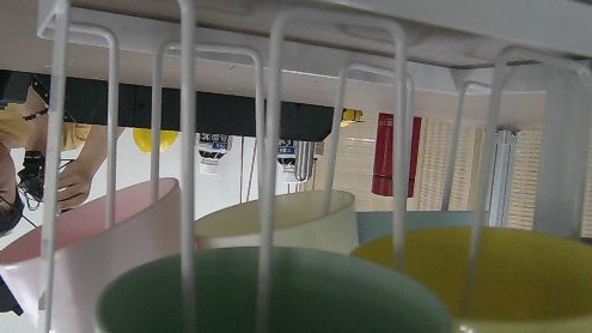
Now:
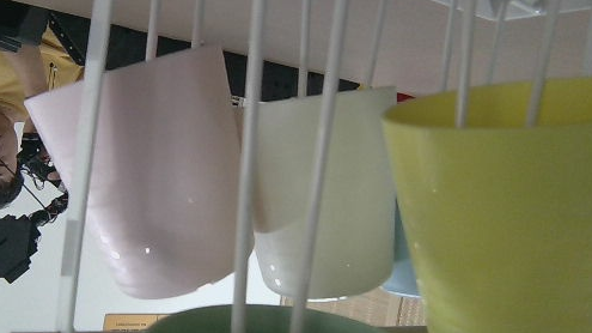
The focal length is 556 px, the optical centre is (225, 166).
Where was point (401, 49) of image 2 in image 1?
[378, 94]
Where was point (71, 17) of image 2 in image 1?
hidden
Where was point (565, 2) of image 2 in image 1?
[521, 84]
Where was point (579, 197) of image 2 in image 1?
out of view
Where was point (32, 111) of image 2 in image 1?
[0, 272]
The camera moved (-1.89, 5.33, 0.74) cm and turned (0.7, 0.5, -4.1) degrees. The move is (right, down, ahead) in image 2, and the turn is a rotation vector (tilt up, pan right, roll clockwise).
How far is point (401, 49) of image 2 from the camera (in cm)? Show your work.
Same point in image 1: (378, 94)
Lens distortion: small
Without the rotation = (378, 94) rotated by (-0.7, -0.5, 4.1) degrees = (377, 112)
Disparity in y = 112 - 49 = 63 px
Pixels from centre = 112 - 166 = -54 px
Depth = (focal length · move down - pixels from centre · move ahead) / disparity = (556 · 5.33 - (-54) · 0.74) / 63 = (2963.48 - (-39.96)) / 63 = 3003.44 / 63 = 47.7 cm
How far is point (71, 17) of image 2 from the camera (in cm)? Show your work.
Same point in image 1: hidden, so can't triangulate
Estimated depth ≈ 54.7 cm
